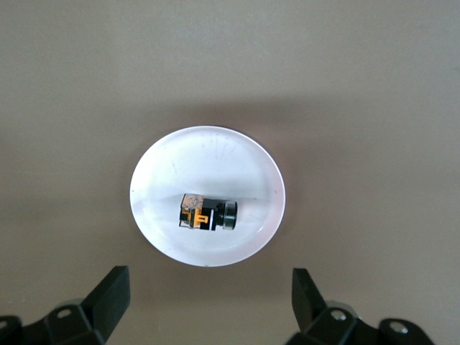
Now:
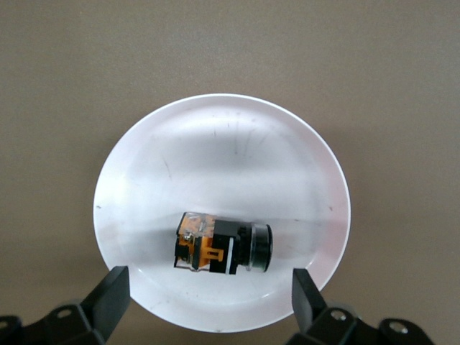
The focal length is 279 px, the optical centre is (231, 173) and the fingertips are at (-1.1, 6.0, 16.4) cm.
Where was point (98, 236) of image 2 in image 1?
[132, 207]
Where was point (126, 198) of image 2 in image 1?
[149, 185]
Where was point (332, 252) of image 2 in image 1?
[275, 219]
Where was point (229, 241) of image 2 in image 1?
[211, 211]
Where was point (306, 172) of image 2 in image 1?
[260, 170]
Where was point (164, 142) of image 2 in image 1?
[172, 151]
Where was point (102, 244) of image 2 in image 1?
[135, 212]
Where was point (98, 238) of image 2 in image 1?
[132, 209]
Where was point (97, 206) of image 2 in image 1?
[132, 190]
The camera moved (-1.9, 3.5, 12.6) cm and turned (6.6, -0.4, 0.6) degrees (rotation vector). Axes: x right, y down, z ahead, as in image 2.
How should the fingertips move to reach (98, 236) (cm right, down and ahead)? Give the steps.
In image 1: (132, 207)
Lens distortion: small
With the camera's turn undone = (132, 207) rotated by (-6.6, 0.4, -0.6) degrees = (133, 241)
Shift in x = 133 - 98 = 35 px
Pixels from centre = 133 - 231 = -98 px
Depth = (focal length * move right - pixels from centre * move ahead) / shift = (279 * (-1.9) - (-98) * 12.6) / 35 = (-530.1 - (-1234.8)) / 35 = 704.7 / 35 = 20.1 cm
Right of the camera ≈ -9.7 cm
Down from the camera ≈ 4.5 cm
Offset = (right, down, depth) - fingertips = (-9.7, 4.5, 20.1) - (-1.1, 6.0, 16.4) = (-8.6, -1.5, 3.7) cm
Between the fingers? no
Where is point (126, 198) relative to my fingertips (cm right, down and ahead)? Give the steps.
In image 1: (149, 185)
Lens distortion: small
With the camera's turn undone = (149, 185) rotated by (-6.6, 0.4, -0.6) degrees = (150, 218)
Shift in x = 150 - 126 = 24 px
Pixels from centre = 150 - 231 = -81 px
Depth = (focal length * move right - pixels from centre * move ahead) / shift = (279 * (-1.9) - (-81) * 12.6) / 24 = (-530.1 - (-1020.6)) / 24 = 490.5 / 24 = 20.4 cm
Right of the camera = (x - centre x) * depth / focal length = (126 - 231) * 20.4 / 279 = -7.7 cm
Down from the camera = (y - centre y) * depth / focal length = (198 - 173) * 20.4 / 279 = 1.8 cm
Offset = (right, down, depth) - fingertips = (-7.7, 1.8, 20.4) - (-1.1, 6.0, 16.4) = (-6.6, -4.2, 4.0) cm
Between the fingers? no
